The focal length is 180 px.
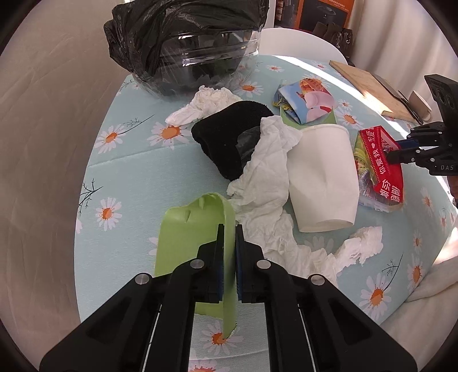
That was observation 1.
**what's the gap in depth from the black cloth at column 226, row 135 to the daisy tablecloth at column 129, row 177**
0.038 metres

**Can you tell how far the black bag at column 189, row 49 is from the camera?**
0.159 metres

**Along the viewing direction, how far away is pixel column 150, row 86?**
0.217 metres

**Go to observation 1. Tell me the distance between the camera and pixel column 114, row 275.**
0.133 metres

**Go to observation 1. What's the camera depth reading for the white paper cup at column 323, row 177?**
0.130 metres

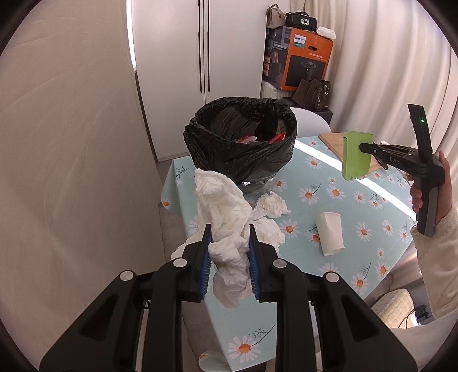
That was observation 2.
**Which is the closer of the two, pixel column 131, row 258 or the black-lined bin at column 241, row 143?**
the black-lined bin at column 241, row 143

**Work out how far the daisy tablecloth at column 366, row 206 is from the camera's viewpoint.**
0.437 metres

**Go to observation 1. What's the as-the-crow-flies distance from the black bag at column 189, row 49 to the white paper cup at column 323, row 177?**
0.201 metres

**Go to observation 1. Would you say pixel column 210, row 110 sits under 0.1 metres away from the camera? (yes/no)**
no

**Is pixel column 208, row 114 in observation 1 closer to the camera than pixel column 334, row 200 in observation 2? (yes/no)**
yes

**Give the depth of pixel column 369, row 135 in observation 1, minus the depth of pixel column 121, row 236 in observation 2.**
-0.299 metres

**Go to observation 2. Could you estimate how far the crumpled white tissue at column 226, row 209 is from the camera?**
0.129 metres

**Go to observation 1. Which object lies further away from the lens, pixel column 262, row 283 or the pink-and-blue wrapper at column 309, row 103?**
the pink-and-blue wrapper at column 309, row 103

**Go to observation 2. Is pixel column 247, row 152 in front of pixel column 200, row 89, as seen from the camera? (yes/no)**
yes

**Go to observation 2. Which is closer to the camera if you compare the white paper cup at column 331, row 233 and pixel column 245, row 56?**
the white paper cup at column 331, row 233

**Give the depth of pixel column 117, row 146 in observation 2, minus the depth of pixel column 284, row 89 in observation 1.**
0.321 metres

